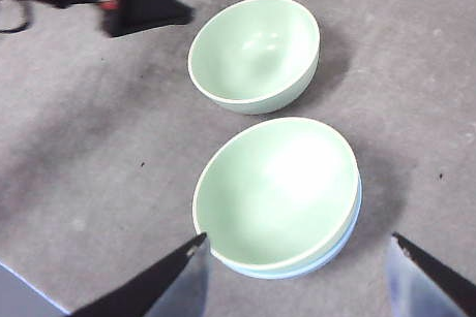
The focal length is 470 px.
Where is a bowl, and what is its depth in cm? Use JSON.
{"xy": [254, 56], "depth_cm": 51.4}
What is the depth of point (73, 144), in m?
0.528
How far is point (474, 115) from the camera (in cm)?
43.0
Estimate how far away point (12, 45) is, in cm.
64.2
